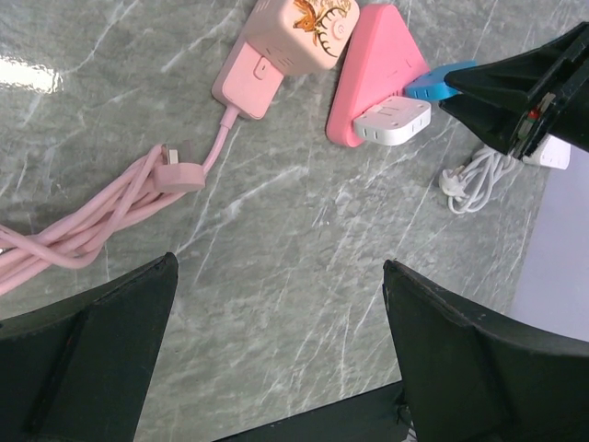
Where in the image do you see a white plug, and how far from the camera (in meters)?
(394, 120), 0.326 meters

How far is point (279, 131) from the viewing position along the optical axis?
0.351m

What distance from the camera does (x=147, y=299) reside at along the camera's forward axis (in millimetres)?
121

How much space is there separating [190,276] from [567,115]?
0.358 meters

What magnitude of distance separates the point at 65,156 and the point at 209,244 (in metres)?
0.135

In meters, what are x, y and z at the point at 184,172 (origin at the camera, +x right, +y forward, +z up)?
(-0.077, 0.253, 0.036)

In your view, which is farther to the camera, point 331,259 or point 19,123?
point 331,259

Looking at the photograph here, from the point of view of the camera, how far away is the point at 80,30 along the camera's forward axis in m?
0.244

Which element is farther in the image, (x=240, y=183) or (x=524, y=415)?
(x=240, y=183)

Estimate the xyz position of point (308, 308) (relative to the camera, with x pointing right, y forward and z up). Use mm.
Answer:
(19, 431, -102)

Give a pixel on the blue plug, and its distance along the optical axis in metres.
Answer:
(433, 85), 0.355 metres

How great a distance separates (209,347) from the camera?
36.3 cm

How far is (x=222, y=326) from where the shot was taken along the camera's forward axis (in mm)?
366

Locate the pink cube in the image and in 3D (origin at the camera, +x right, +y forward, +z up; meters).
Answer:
(299,32), at (0.004, 0.243, 0.129)

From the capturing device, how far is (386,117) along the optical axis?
334 millimetres

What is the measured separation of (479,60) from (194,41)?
42.2cm

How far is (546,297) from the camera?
76.3cm

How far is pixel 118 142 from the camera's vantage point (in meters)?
0.273

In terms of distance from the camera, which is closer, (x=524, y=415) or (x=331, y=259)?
(x=524, y=415)

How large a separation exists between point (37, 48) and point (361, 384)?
53.2 cm

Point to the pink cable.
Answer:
[83,221]
